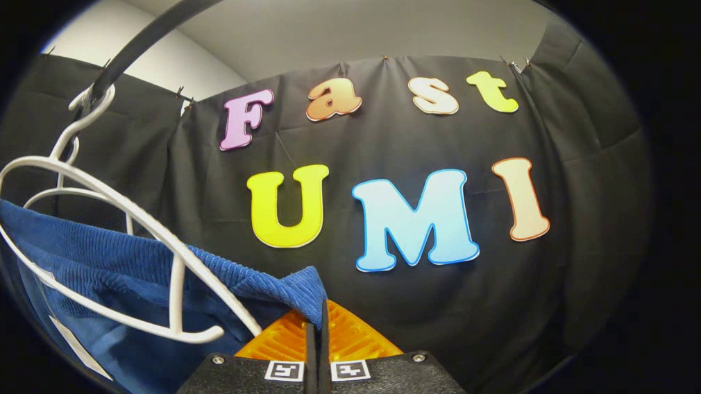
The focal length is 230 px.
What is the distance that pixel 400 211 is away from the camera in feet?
2.210

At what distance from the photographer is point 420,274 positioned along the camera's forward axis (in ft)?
1.942

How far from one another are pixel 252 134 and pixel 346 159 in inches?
18.72

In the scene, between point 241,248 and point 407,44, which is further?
point 407,44

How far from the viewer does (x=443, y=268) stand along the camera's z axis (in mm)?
587

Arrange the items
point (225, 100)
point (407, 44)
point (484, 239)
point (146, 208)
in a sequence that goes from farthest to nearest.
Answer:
point (407, 44) → point (225, 100) → point (146, 208) → point (484, 239)

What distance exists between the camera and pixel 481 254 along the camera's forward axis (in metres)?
0.581

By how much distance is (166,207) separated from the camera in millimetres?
791

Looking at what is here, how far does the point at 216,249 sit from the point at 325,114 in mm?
763

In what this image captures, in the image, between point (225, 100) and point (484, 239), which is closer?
point (484, 239)

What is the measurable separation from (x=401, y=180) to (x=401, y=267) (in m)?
0.307

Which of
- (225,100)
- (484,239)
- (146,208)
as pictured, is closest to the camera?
(484,239)

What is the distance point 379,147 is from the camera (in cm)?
76.4

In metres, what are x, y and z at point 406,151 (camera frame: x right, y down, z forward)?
(0.196, -0.176, 0.737)

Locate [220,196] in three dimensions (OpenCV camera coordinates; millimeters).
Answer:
(-544, -4, 819)

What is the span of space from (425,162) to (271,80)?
0.906 meters

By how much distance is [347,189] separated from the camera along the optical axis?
2.413ft

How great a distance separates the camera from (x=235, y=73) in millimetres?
1976

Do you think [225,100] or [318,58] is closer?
[225,100]

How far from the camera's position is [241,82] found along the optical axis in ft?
6.923

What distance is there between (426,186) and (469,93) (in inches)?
20.92

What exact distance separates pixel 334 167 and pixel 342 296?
0.487 m

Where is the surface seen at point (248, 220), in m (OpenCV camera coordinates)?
(-0.380, 0.103, 0.767)
